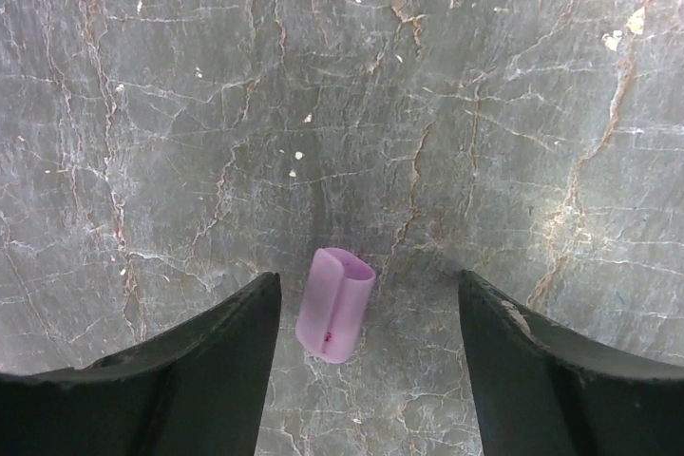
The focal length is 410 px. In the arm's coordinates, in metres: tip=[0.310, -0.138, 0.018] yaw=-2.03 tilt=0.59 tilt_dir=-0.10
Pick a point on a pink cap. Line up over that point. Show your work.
Pink cap: pixel (341, 275)
Spot straight below the gripper: (368, 280)
Gap right in the image: about -0.006 m
Gap up in the image: about 0.009 m
Image right, in the arm's axes = (cos(yaw), sin(yaw)) = (cos(-2.03), sin(-2.03)) = (-0.443, -0.896)
Image up, in the arm's axes = (-sin(yaw), cos(yaw)) = (0.896, -0.443)
Move = gap right * image right + gap up * image up = -0.006 * (-0.443, -0.896) + 0.009 * (0.896, -0.443) = (0.011, 0.001) m
New position = tip + move = (0.310, -0.138) + (0.011, 0.001) = (0.321, -0.137) m
Length of the move = sqrt(0.011^2 + 0.001^2) = 0.011 m
Lined up already (within 0.02 m)? 0.011 < 0.02, so yes
